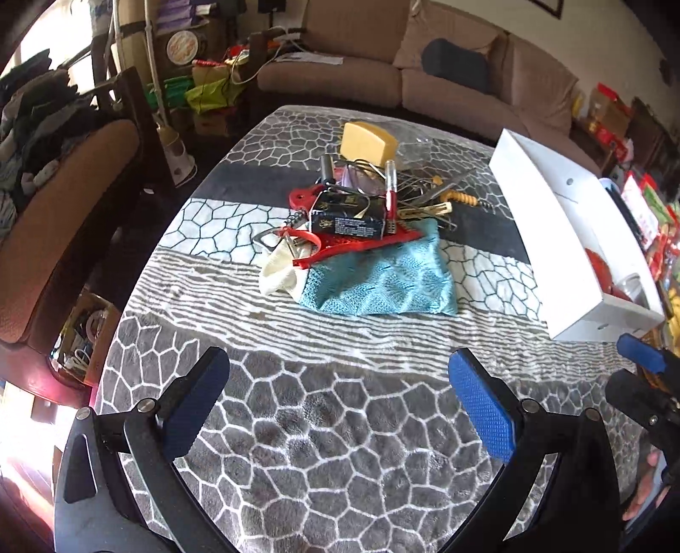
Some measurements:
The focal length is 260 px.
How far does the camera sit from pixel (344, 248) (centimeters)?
25.4 centimeters
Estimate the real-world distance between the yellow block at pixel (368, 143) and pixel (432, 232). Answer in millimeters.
156 millimeters
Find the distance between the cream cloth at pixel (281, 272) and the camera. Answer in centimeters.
23.8 centimeters
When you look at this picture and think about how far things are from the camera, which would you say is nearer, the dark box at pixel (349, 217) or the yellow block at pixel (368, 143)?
The dark box
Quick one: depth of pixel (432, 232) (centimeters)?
29.0 centimeters
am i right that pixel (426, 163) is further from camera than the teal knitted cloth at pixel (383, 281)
Yes
